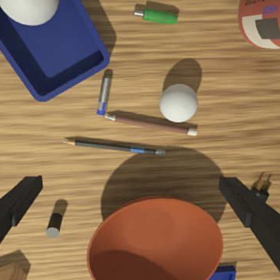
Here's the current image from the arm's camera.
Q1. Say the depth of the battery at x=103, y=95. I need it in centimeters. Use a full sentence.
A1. The depth of the battery at x=103, y=95 is 29.2 cm.

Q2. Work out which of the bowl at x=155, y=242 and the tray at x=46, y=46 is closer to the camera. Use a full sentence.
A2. Between the tray at x=46, y=46 and the bowl at x=155, y=242, the nearer to the camera turns out to be the tray.

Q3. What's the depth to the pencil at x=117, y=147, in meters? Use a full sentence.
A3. The pencil at x=117, y=147 lies at roughly 0.322 m from the camera.

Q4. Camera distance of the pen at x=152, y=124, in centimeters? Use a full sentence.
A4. The camera sees the pen at x=152, y=124 at a depth of 31.5 cm.

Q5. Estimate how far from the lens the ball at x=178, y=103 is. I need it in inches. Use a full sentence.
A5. The distance between the lens and the ball at x=178, y=103 is 10.8 in.

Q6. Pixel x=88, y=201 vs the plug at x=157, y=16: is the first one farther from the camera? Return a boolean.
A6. True

